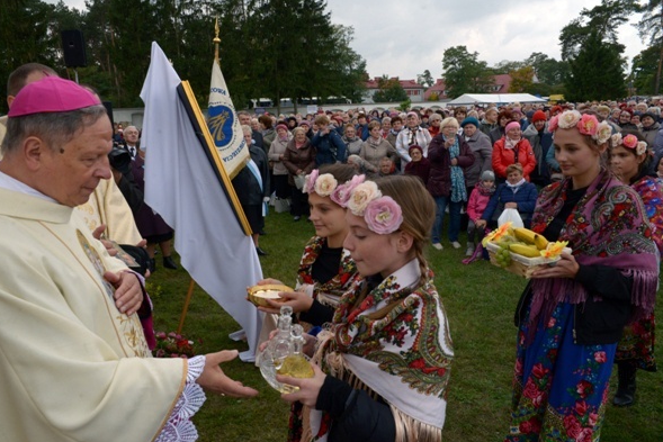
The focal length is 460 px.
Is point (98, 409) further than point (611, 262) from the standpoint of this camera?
No

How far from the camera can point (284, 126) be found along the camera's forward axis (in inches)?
447

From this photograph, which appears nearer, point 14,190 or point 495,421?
point 14,190

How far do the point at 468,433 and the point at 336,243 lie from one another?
2.16m

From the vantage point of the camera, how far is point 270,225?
10.7 m

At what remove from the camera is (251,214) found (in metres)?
7.28

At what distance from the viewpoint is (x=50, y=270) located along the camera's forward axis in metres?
1.57

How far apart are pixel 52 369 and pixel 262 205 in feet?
21.3

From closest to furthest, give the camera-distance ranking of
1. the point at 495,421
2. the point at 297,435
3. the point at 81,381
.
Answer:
the point at 81,381 → the point at 297,435 → the point at 495,421

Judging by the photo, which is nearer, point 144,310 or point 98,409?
point 98,409

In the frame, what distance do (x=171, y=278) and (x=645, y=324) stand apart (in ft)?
20.9

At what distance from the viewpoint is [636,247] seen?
8.68ft

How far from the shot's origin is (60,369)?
143cm

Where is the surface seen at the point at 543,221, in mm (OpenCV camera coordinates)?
(1399, 0, 3085)

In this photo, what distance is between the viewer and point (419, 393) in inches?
69.3

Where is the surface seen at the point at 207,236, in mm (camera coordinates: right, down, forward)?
(-1247, 158, 4615)

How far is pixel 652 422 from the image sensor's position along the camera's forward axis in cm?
394

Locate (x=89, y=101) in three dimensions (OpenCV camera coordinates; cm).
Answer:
(-89, -44, 169)

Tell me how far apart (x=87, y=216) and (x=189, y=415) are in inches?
81.7

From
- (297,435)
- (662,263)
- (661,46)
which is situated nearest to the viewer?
(297,435)

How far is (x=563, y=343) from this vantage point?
2.78 metres

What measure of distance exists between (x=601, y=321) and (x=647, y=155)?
1.94 metres

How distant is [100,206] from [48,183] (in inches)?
73.3
